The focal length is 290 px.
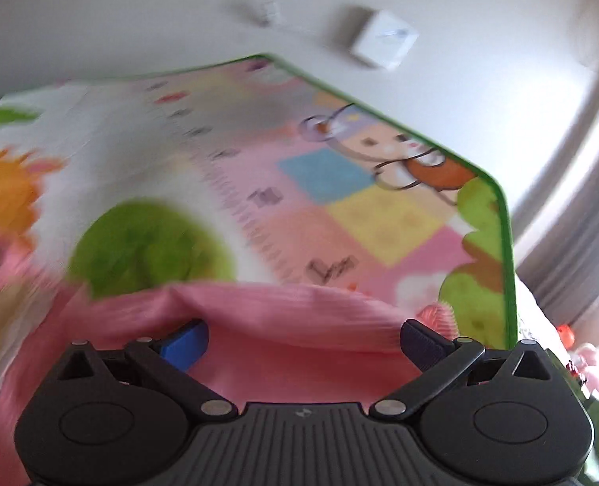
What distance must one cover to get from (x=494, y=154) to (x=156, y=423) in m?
1.297

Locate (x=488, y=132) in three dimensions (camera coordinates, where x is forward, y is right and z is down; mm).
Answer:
(903, 714, -433)

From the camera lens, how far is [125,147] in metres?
0.341

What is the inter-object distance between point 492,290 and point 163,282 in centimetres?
28.0

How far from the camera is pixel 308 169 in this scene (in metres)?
0.354

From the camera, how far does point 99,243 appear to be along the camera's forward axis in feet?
0.685

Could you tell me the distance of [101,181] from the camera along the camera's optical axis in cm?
27.3

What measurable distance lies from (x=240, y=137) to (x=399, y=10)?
67.3 centimetres

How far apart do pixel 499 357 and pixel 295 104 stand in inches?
19.88

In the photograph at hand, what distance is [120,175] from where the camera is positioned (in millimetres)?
286

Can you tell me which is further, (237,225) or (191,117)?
(191,117)

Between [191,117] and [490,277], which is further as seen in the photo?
[191,117]

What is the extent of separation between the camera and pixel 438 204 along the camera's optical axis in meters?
0.307

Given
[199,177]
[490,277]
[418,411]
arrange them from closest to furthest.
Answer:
1. [418,411]
2. [490,277]
3. [199,177]

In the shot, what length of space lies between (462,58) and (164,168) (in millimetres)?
949

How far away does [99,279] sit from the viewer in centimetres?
18.5

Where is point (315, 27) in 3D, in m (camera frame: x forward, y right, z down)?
(0.637, 0.039, -0.581)

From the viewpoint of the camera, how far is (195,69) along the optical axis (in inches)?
23.85

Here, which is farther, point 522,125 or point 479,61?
point 522,125

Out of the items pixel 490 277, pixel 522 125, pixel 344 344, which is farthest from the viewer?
pixel 522 125

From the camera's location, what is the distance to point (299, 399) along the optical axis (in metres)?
0.125

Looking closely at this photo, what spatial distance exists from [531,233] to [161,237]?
1.725m

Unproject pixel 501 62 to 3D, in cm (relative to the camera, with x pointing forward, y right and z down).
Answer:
(71.4, 70.7, -65.4)
